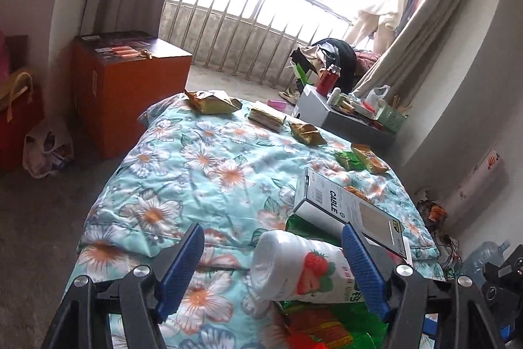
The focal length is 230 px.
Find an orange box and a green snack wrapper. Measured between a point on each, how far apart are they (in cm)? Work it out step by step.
Orange box: pixel (116, 81), depth ≈ 63.2 cm
Green snack wrapper: pixel (347, 160), depth ≈ 48.3 cm
Difference across the image ≈ 78.4 cm
Depth difference = 63.2 - 48.3 = 14.9 cm
Straight-line distance = √(difference across the image² + depth difference²) = √(78.4² + 14.9²) = 79.8 cm
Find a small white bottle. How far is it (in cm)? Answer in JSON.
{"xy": [292, 266], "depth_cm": 16.4}
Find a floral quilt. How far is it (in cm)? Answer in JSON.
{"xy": [226, 174], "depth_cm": 31.5}
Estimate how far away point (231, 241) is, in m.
0.244
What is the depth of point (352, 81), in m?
1.548
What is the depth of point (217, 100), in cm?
42.9
